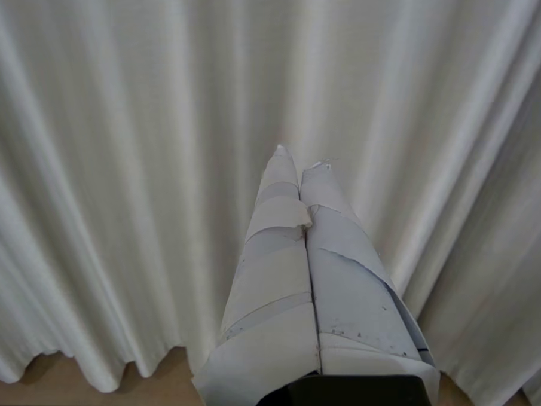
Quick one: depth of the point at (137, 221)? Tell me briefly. The point at (137, 221) is at a depth of 81.8 cm.
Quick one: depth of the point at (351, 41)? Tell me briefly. The point at (351, 41) is at a depth of 56.1 cm.
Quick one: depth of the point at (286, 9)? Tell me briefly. The point at (286, 9) is at a depth of 51.9 cm.
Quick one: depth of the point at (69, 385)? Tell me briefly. The point at (69, 385) is at a depth of 115.9 cm.
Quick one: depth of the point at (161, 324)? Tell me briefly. The point at (161, 324) is at a depth of 109.4 cm.
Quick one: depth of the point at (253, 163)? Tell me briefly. The point at (253, 163) is at a depth of 66.1 cm.
